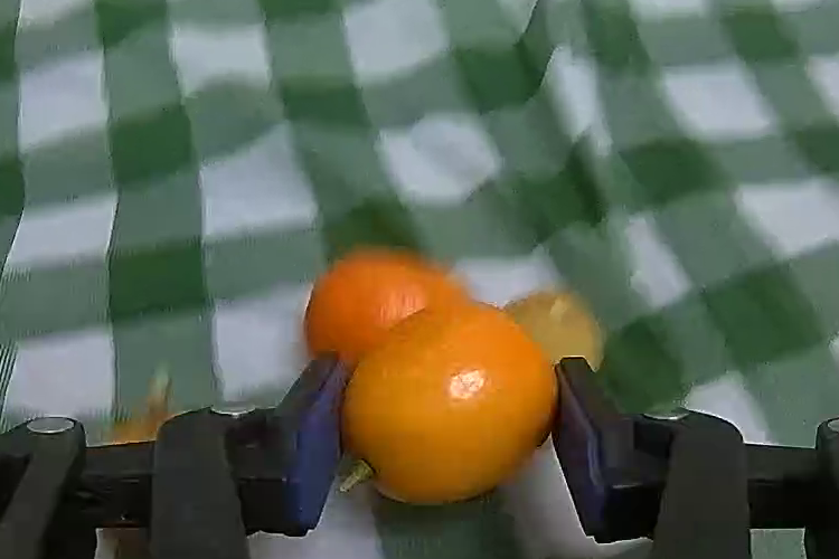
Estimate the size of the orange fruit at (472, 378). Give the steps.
Physical span ≈ 3.4 cm
Edges: (370, 469), (529, 329)
Span in the image = √((529 − 370)² + (469 − 329)²) = 212 px
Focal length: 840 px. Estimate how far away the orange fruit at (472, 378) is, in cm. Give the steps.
Distance = focal length × physical span ÷ span in the image = 840 × 3.4 ÷ 212 = 13.5 cm
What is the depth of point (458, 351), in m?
0.13
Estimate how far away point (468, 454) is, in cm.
12.2
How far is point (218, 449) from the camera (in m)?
0.09
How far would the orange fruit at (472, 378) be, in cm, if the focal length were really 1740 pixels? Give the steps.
Distance = focal length × physical span ÷ span in the image = 1740 × 3.4 ÷ 212 = 27.9 cm
